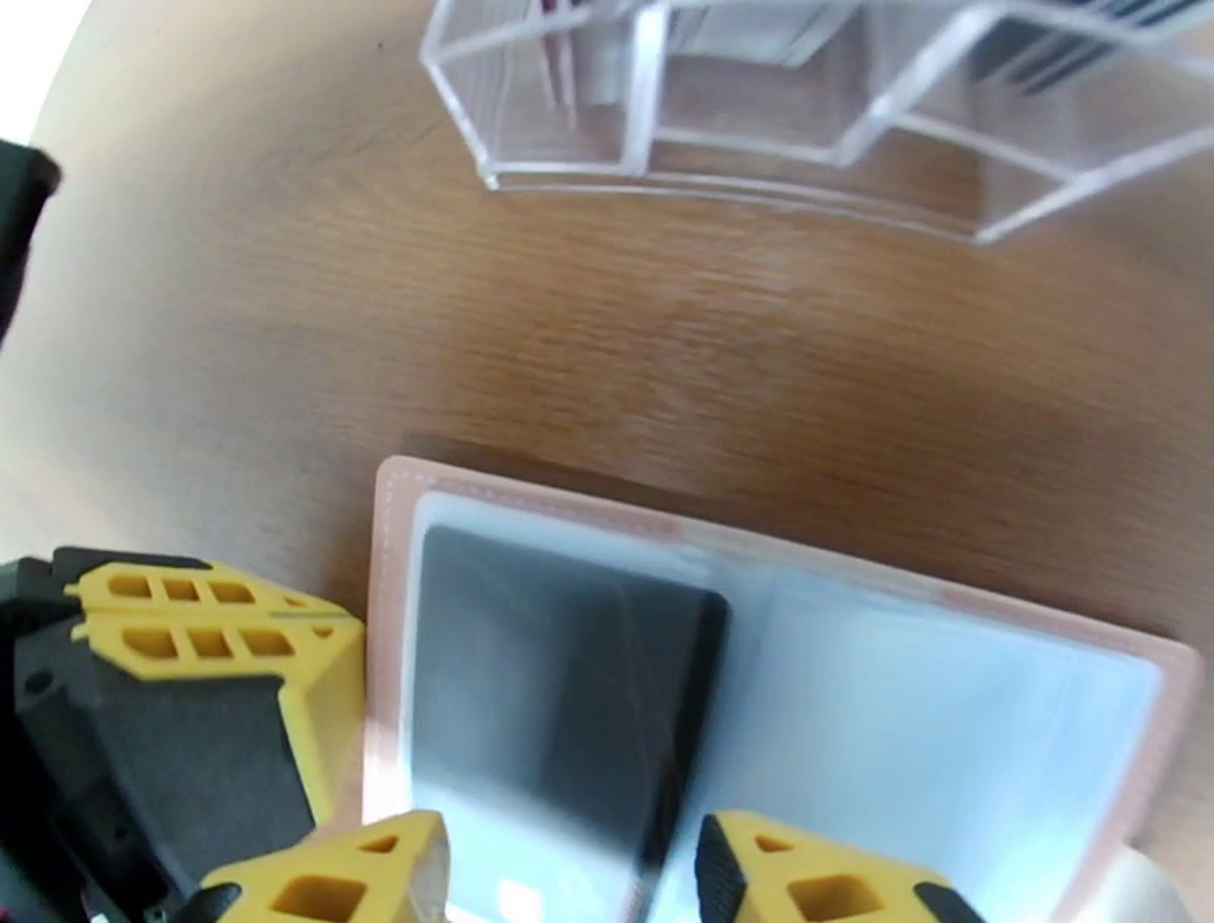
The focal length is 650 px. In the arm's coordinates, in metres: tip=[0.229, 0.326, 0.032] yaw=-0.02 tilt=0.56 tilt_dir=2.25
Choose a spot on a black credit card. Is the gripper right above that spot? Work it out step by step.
Black credit card: pixel (562, 685)
Where the gripper would land: (651, 768)
Error right in the image: about -0.017 m
Error up in the image: about 0.014 m
Image right, in the arm's axes = (cos(yaw), sin(yaw)) = (cos(-0.02), sin(-0.02)) = (1.000, -0.020)
Image up, in the arm's axes = (-sin(yaw), cos(yaw)) = (0.020, 1.000)
Move = error right * image right + error up * image up = -0.017 * (1.000, -0.020) + 0.014 * (0.020, 1.000) = (-0.017, 0.014) m
Target = tip + move = (0.229, 0.326) + (-0.017, 0.014) = (0.212, 0.340) m
Length of the move = sqrt((-0.017)^2 + 0.014^2) = 0.022 m
Lined up (within 0.02 m)? 0.022 >= 0.02, so no
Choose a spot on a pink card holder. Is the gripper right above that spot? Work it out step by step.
Pink card holder: pixel (789, 565)
Where the gripper would land: (651, 768)
Error right in the image: about 0.022 m
Error up in the image: about 0.037 m
Image right, in the arm's axes = (cos(yaw), sin(yaw)) = (cos(-0.02), sin(-0.02)) = (1.000, -0.020)
Image up, in the arm's axes = (-sin(yaw), cos(yaw)) = (0.020, 1.000)
Move = error right * image right + error up * image up = 0.022 * (1.000, -0.020) + 0.037 * (0.020, 1.000) = (0.023, 0.037) m
Target = tip + move = (0.229, 0.326) + (0.023, 0.037) = (0.252, 0.363) m
Length of the move = sqrt(0.023^2 + 0.037^2) = 0.044 m
Lined up (within 0.02 m)? 0.044 >= 0.02, so no
